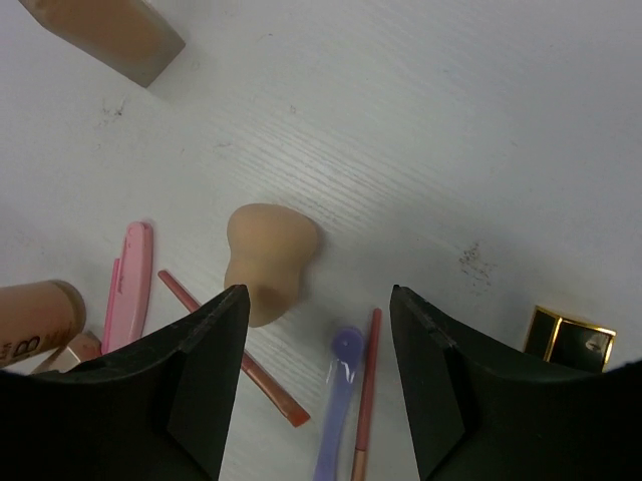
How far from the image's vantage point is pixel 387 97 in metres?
0.183

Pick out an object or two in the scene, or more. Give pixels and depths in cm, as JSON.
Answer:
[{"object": "beige sponge", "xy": [269, 259], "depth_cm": 15.9}, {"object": "red pencil", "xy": [266, 381], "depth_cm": 19.3}, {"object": "lipstick", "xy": [573, 336], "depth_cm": 15.5}]

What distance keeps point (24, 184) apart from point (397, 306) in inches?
8.17

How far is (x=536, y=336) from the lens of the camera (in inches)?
6.63

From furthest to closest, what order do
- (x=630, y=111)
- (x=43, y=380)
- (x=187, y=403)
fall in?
(x=630, y=111)
(x=187, y=403)
(x=43, y=380)

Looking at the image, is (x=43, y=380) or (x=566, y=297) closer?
(x=43, y=380)

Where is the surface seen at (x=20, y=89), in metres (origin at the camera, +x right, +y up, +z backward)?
(-0.160, 0.080, -0.210)

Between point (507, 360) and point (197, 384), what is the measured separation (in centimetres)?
6.7

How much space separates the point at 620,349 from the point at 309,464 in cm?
15.2

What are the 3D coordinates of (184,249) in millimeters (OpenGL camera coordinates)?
(-67, -5, -199)

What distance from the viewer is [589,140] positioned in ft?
0.561

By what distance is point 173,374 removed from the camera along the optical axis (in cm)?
7.7

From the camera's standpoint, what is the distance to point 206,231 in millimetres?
197

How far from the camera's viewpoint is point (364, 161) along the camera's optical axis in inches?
7.29

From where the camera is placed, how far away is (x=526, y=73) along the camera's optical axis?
0.571ft

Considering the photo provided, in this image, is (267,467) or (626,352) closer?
(626,352)

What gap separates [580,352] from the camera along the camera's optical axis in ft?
0.507

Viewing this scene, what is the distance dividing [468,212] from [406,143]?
4.2 cm
